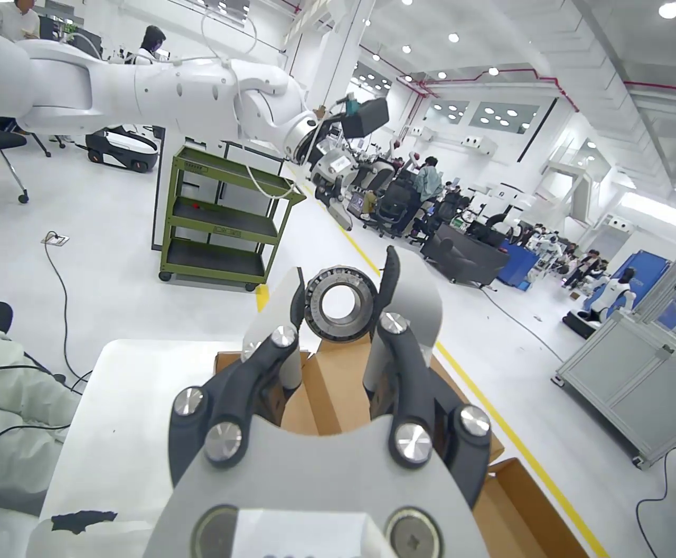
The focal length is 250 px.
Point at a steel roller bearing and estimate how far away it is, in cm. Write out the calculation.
Position in the image: (339, 330)
Opposite edges: (341, 266), (341, 342)
Apparent span = 342 − 266 = 76 px
Physical span ≈ 3.6 cm
Depth = focal length × physical span / apparent span = 250 × 3.6 / 76 = 11.8 cm
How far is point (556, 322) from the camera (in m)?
3.70
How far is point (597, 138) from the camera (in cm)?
444.3
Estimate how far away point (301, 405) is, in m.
0.54
